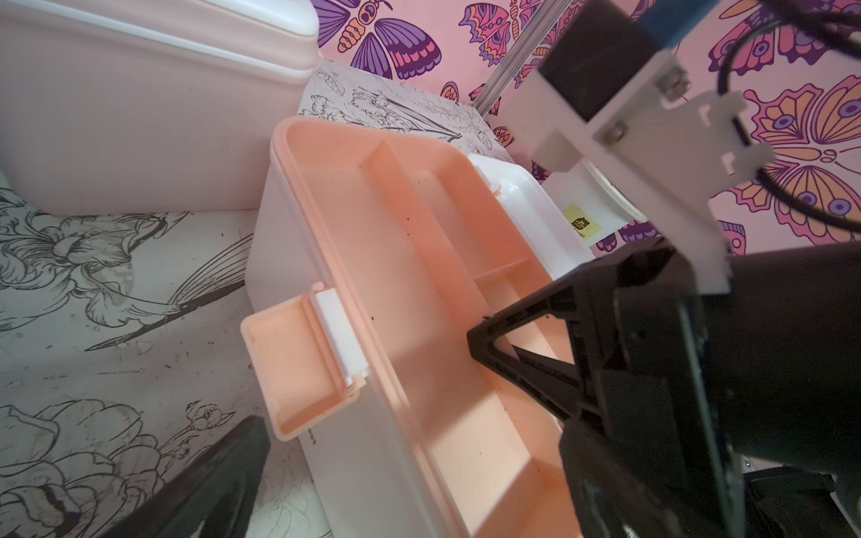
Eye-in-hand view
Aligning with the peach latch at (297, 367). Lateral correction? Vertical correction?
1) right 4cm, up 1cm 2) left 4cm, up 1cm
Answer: 2) left 4cm, up 1cm
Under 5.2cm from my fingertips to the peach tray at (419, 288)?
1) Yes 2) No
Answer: 2) No
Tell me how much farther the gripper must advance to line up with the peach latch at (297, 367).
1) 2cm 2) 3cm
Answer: 1) 2cm
